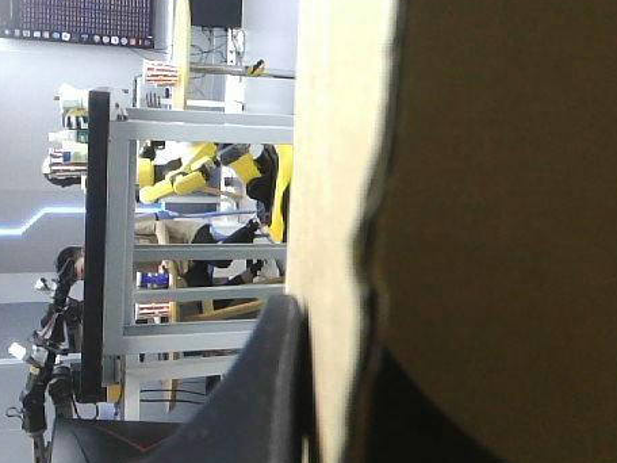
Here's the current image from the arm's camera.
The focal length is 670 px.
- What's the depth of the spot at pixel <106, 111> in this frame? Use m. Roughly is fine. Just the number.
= 1.5
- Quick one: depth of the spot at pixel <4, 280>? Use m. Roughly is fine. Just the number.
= 5.3
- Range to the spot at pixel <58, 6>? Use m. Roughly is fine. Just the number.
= 4.7
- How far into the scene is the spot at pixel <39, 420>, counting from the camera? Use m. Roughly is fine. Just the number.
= 1.9
